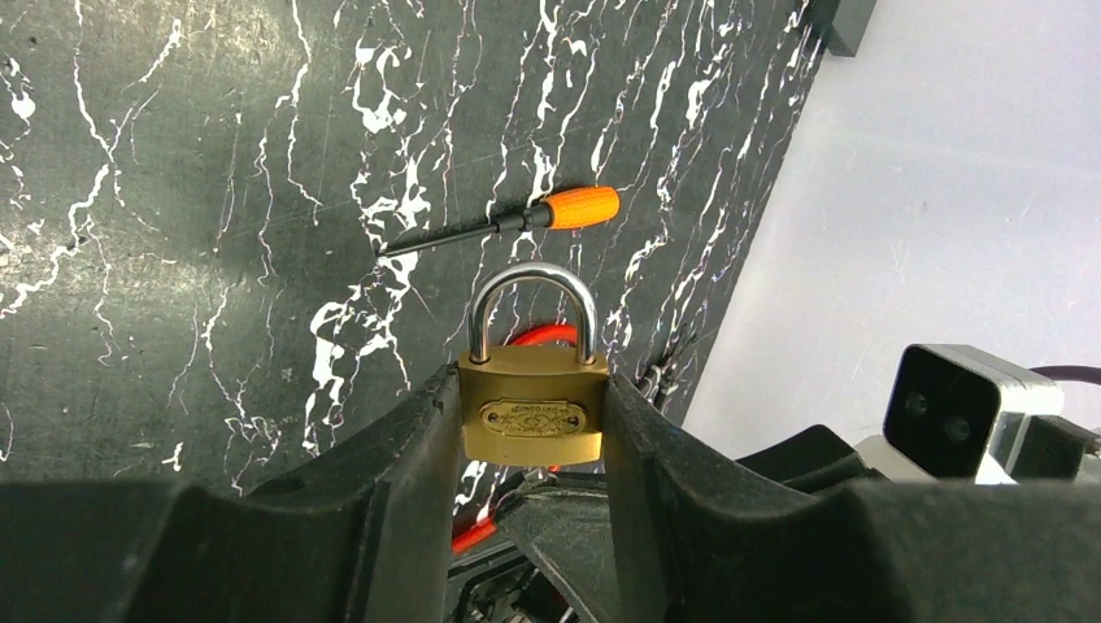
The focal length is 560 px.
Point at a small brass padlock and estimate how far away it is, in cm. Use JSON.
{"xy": [529, 386], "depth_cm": 13.5}
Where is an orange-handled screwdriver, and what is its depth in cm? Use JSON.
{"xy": [575, 208], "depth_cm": 38.4}
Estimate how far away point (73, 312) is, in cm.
22.1
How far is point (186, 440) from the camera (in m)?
0.27
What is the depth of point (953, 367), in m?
0.19
